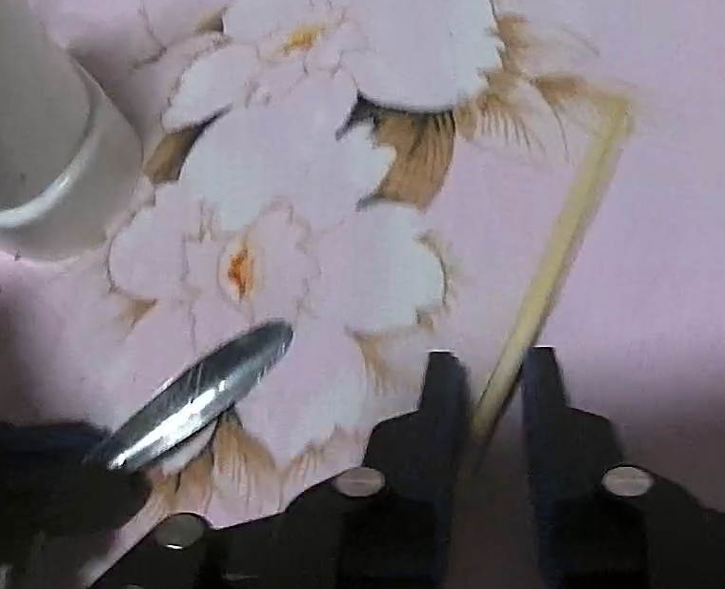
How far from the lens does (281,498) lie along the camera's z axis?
0.405 ft

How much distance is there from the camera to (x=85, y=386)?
0.473 feet

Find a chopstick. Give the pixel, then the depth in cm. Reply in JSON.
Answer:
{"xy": [574, 214], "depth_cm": 12.7}

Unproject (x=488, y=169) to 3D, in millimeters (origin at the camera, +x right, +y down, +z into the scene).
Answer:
(30, -30, 137)

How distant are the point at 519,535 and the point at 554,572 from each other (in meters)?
0.038

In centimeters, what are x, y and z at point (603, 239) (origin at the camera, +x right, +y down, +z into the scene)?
(5.3, -1.2, 12.3)

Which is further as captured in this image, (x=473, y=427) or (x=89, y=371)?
(x=89, y=371)

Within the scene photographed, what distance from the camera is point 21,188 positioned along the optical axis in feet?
0.461

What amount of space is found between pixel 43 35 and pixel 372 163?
102mm

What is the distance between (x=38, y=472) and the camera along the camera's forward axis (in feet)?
0.370

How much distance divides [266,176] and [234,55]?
0.169 ft

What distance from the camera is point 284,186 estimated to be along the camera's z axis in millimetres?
148

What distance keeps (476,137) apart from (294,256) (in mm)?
54

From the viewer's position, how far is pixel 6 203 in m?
0.143

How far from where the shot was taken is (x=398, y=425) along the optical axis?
10.0 centimetres

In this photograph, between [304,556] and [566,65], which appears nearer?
[304,556]

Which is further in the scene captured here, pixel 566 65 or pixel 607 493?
pixel 566 65

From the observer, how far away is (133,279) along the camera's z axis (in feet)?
0.493
